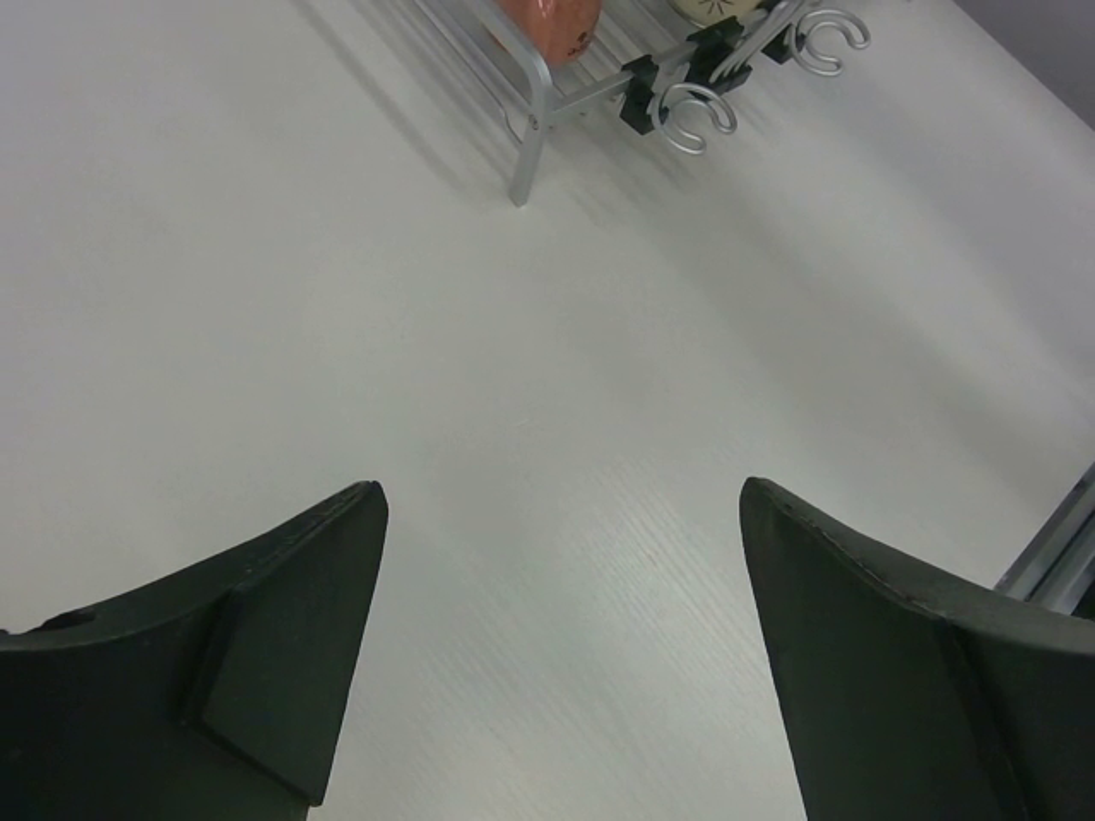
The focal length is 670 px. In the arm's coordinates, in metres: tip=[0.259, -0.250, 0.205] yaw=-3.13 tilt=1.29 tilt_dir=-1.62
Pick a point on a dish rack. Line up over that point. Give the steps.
Dish rack: pixel (652, 64)
Spot straight below the gripper: (489, 606)
Gap right in the picture: about 0.072 m
Gap up in the picture: about 0.281 m
Picture right, in the arm's axes = (cos(yaw), sin(yaw)) = (cos(-3.13), sin(-3.13)) = (-1.000, -0.012)
Picture up, in the arm's axes = (-sin(yaw), cos(yaw)) = (0.012, -1.000)
Move = gap right * picture right + gap up * picture up = 0.072 * (-1.000, -0.012) + 0.281 * (0.012, -1.000) = (-0.069, -0.282) m
Goal = tip + move = (0.259, -0.250) + (-0.069, -0.282) = (0.190, -0.532) m
Distance to move = sqrt((-0.069)^2 + (-0.282)^2) = 0.290 m
Lined up before the move (within 0.02 m)? 0.290 >= 0.02, so no
